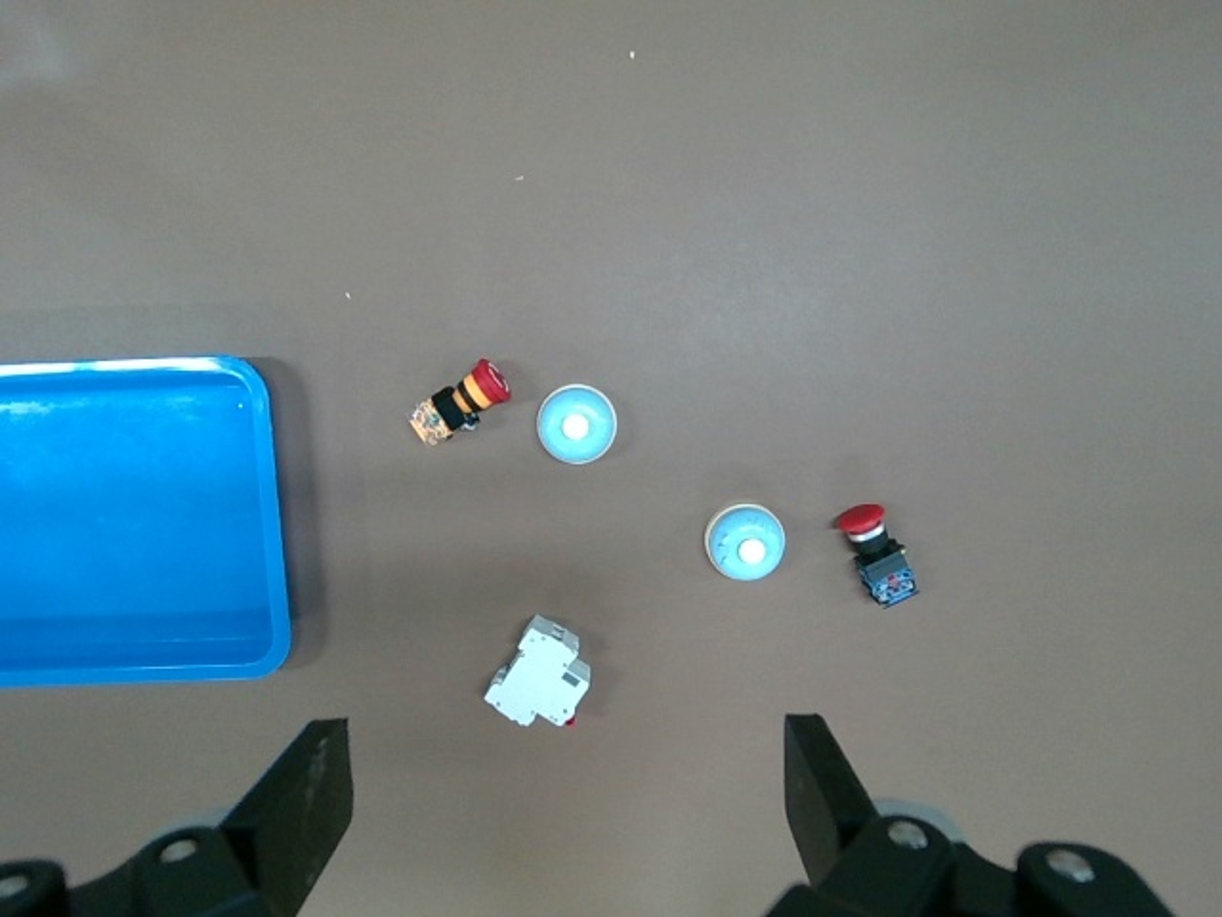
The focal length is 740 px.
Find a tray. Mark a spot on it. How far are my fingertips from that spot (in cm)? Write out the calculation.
Where the fingertips would meet: pixel (566, 730), depth ≈ 16.4 cm
Tray: pixel (142, 545), depth ≈ 61.8 cm
Forward = object depth - fingertip depth = 61.8 - 16.4 = 45.4 cm
Right of the fingertips ≈ -38.8 cm
Down from the fingertips ≈ 1.1 cm
Distance = sqrt(forward^2 + right^2 + down^2) = sqrt(45.4^2 + (-38.8)^2 + 1.1^2) = 59.7 cm
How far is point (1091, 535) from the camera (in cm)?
60.8
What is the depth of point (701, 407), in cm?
60.2
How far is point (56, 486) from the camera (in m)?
0.614
